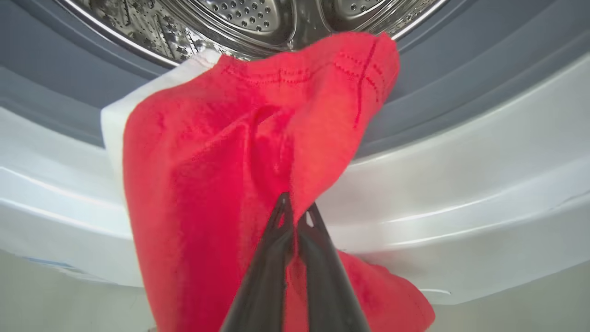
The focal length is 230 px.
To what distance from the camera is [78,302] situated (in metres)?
0.304

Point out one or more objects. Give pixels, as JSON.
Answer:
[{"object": "grey gasket", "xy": [438, 83]}, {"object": "red clothes", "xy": [207, 184]}, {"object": "perforated steel drum", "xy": [249, 14]}]

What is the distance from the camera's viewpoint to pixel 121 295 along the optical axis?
31.7 cm

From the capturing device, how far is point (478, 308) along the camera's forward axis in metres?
0.355

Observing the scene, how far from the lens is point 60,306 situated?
297mm
